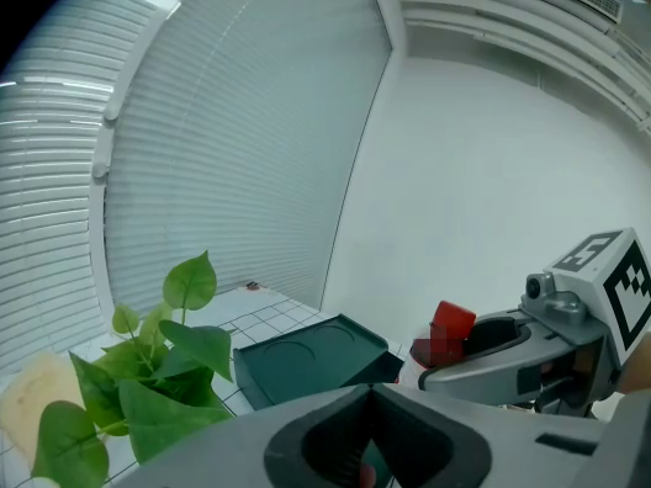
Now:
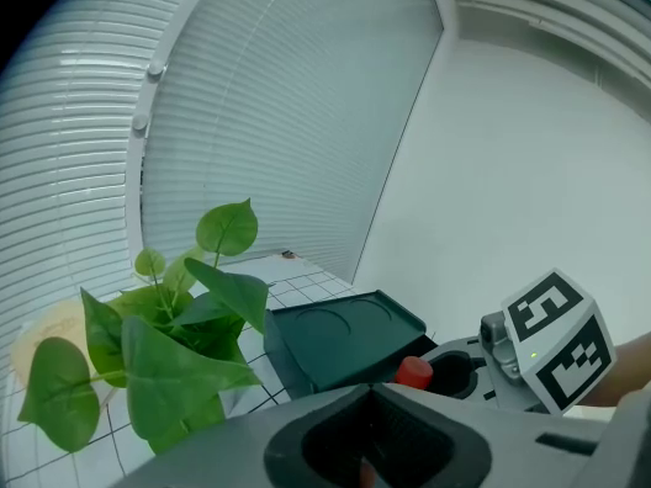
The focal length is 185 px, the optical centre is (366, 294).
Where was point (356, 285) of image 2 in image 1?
[323, 307]
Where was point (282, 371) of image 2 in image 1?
[256, 403]
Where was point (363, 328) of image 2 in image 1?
[327, 354]
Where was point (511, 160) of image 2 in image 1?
[460, 171]
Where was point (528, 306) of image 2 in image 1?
moved
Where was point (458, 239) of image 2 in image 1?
[417, 251]
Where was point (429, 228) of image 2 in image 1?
[389, 243]
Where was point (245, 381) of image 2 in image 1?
[222, 417]
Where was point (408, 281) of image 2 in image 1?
[375, 296]
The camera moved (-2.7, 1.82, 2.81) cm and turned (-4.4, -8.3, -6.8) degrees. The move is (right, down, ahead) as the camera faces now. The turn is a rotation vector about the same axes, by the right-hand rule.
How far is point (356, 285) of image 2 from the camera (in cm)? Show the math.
Same point in image 1: (323, 307)
Lens distortion: small
Corrected for the turn = (323, 307) rotated by (4.4, 8.3, 6.8) degrees = (350, 289)
Shift in x = 350 - 356 = -6 px, too small to triangulate
Estimated depth ~ 128.1 cm
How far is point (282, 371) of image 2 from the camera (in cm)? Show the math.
Same point in image 1: (256, 403)
Lens distortion: too large to triangulate
Estimated depth ~ 22.4 cm
